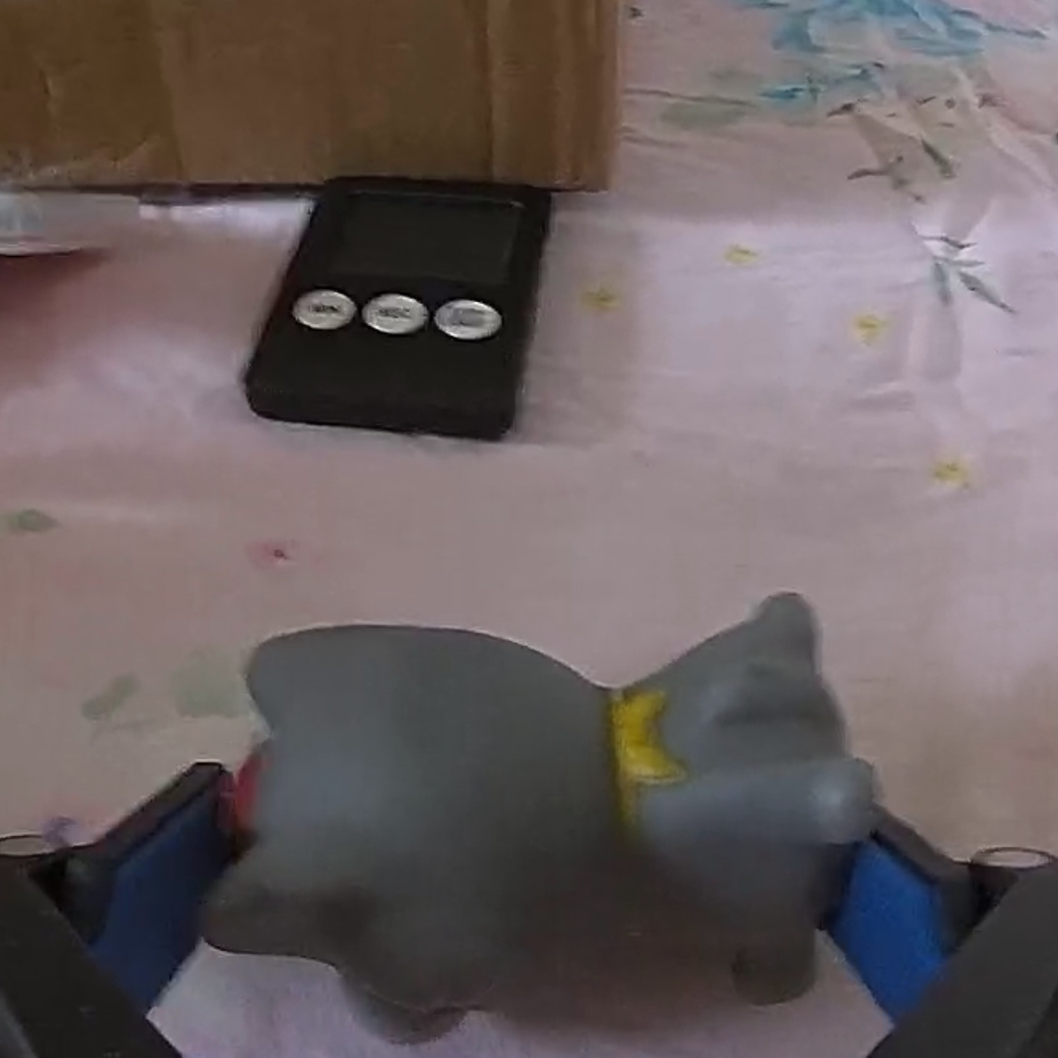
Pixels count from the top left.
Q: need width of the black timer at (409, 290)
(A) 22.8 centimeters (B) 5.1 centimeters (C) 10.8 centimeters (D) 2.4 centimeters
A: (B) 5.1 centimeters
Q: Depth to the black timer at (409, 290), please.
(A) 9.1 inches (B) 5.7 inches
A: (A) 9.1 inches
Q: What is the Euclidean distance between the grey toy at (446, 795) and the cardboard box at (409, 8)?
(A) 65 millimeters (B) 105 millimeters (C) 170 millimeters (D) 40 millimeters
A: (C) 170 millimeters
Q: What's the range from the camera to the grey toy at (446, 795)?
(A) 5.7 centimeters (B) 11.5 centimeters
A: (B) 11.5 centimeters
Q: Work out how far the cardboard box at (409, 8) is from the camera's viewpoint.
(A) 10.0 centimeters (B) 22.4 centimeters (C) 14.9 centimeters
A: (B) 22.4 centimeters
